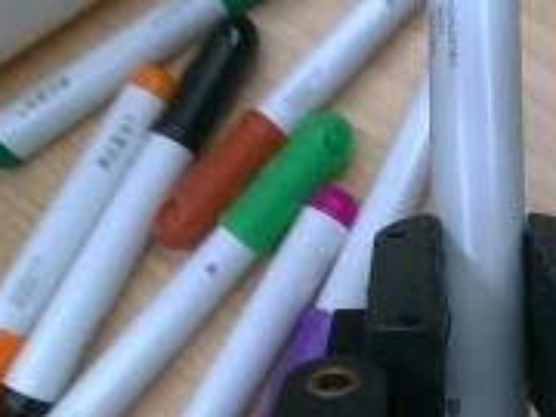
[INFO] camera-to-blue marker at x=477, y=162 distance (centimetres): 10.1
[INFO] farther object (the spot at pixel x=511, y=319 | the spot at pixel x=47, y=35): spot at pixel x=47, y=35
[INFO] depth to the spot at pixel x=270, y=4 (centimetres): 23.3
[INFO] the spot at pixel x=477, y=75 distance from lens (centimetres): 10.4
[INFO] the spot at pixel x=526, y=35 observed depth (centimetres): 20.8
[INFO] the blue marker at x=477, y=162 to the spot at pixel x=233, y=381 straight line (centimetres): 10.7
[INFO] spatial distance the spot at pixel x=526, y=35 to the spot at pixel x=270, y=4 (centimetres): 8.6
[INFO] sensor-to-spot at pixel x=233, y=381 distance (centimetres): 18.4
